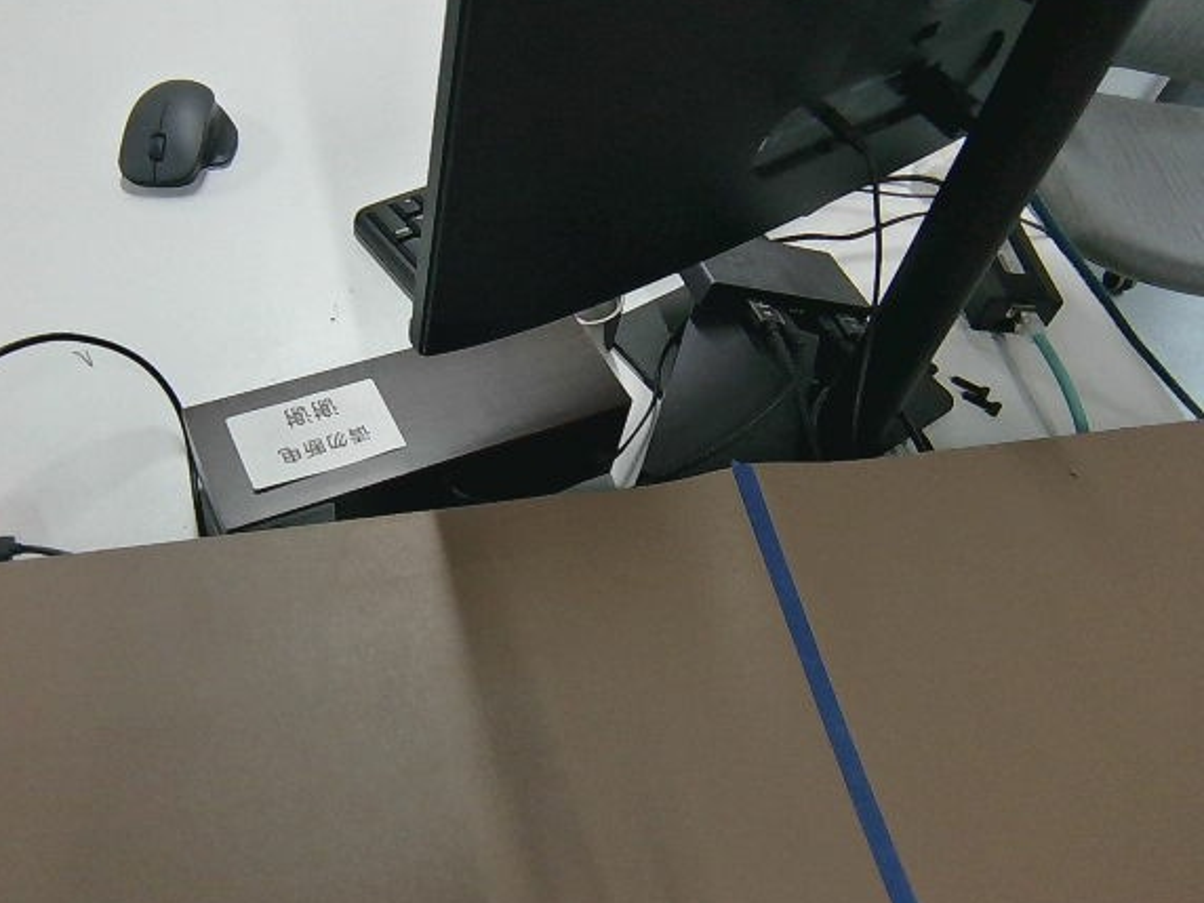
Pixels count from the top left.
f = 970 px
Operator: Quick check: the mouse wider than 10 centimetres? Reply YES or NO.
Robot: NO
